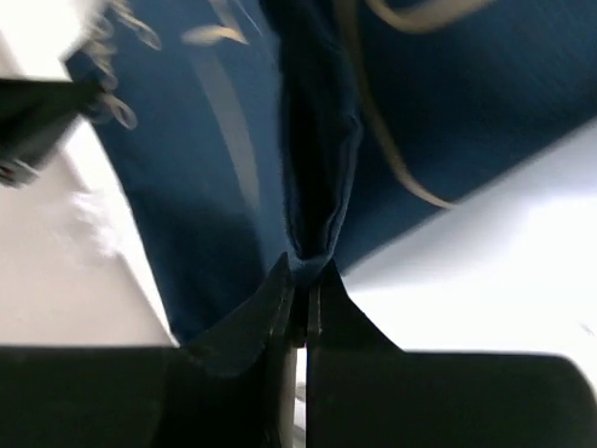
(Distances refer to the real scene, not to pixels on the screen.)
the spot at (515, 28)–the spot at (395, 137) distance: 6.8 centimetres
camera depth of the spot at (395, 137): 20.5 centimetres
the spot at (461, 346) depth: 25.6 centimetres
